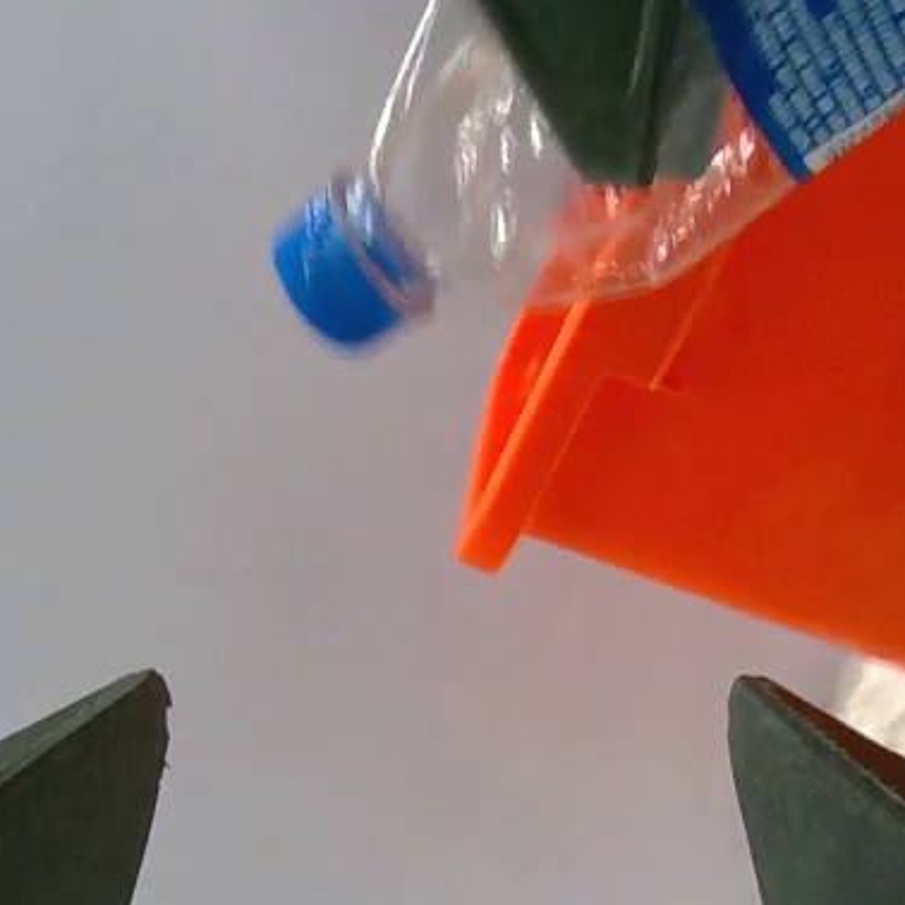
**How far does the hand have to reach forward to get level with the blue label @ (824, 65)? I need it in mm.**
70

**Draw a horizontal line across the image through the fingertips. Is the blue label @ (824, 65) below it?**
no

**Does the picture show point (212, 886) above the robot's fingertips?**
no

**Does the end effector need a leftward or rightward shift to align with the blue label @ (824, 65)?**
right

